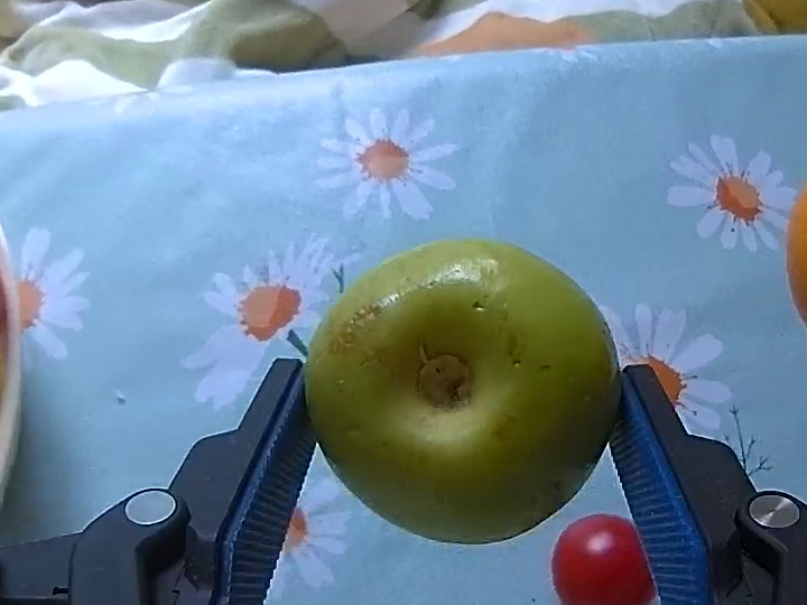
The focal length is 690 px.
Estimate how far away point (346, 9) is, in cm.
50.6
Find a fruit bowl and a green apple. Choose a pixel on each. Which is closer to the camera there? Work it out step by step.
Fruit bowl: at (5, 299), depth ≈ 17.4 cm
Green apple: at (460, 390), depth ≈ 9.7 cm
Compare the depths: 9.7 < 17.4
Closer to the camera: green apple
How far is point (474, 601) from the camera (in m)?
0.18
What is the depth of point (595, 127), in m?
0.29
